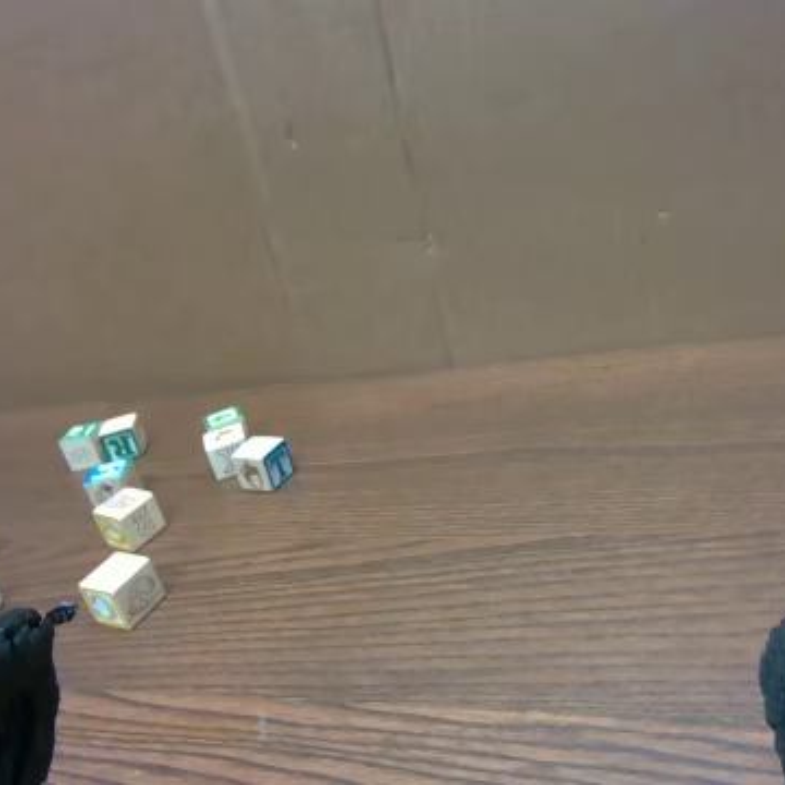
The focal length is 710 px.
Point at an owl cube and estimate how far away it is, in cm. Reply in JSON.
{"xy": [123, 589], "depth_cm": 40.1}
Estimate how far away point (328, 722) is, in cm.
31.7
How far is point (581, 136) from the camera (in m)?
0.54
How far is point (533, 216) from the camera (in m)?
0.58
